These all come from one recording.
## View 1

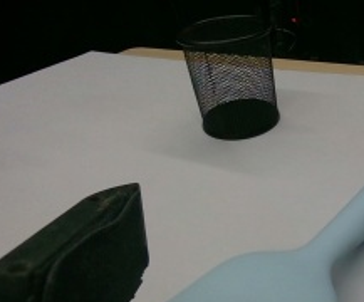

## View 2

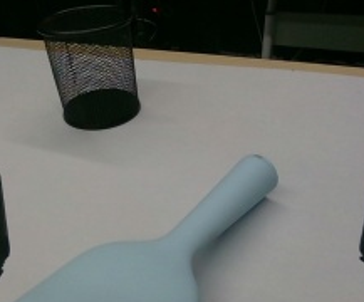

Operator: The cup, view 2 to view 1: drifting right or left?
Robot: right
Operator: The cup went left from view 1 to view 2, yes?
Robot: yes
